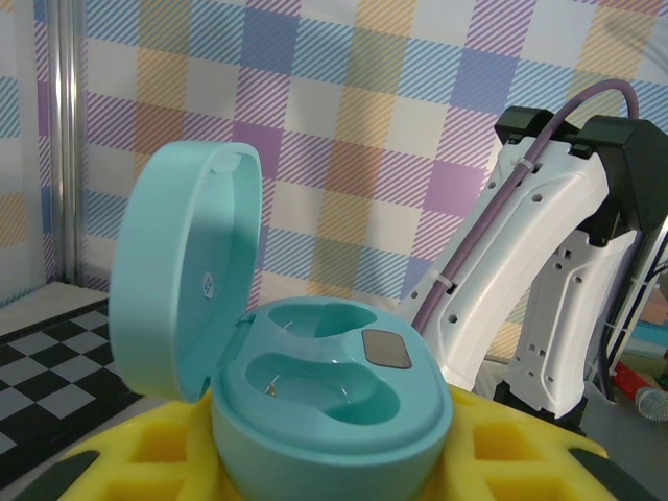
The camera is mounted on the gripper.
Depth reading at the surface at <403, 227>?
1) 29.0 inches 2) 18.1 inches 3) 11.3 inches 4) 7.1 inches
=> 1
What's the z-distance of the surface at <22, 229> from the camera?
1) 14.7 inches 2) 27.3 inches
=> 2
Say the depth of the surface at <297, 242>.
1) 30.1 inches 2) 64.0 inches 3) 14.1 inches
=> 1
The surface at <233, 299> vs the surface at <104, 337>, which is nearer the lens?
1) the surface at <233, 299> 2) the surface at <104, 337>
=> 1
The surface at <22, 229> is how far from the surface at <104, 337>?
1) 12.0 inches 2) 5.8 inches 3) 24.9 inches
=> 1
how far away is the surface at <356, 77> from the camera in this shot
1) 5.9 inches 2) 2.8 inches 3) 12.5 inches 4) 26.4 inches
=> 4
